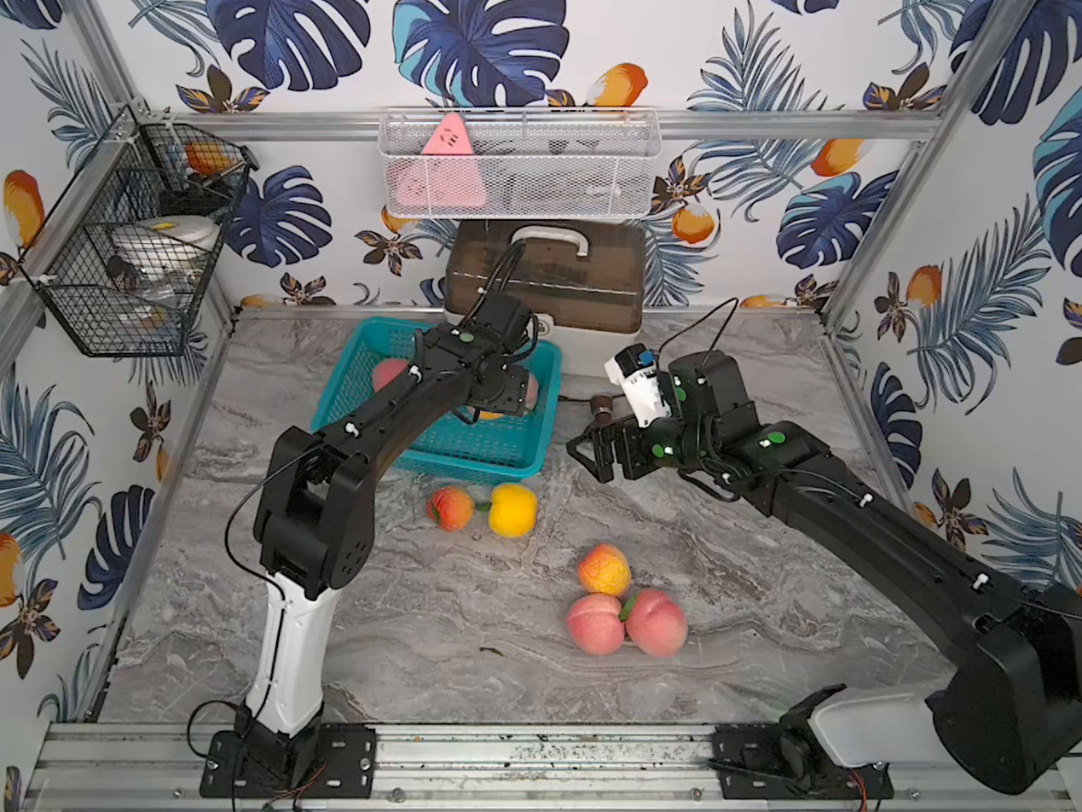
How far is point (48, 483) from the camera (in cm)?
78.3
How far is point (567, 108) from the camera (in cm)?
96.0
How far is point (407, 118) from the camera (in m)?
0.95
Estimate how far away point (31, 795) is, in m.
0.74
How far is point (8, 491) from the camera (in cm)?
71.7
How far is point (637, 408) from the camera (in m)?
0.73
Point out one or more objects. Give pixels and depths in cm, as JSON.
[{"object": "pink peach", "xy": [656, 624], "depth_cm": 80.0}, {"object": "orange yellow peach", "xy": [604, 569], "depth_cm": 85.5}, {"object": "pink triangle item", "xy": [446, 175], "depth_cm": 90.5}, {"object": "yellow peach", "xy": [513, 510], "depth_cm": 91.4}, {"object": "white bowl in basket", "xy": [170, 251], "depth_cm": 81.6}, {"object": "small red orange peach", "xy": [450, 507], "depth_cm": 91.7}]
